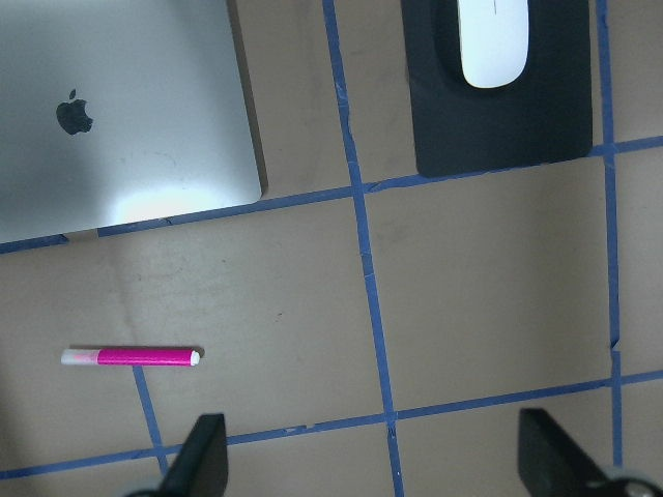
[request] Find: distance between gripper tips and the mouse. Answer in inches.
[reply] 14
